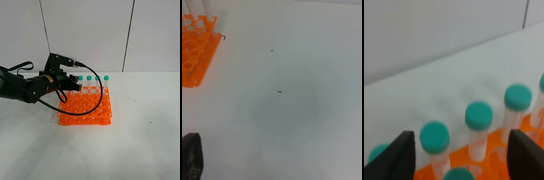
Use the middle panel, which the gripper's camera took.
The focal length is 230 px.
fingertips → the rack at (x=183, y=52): 405 mm
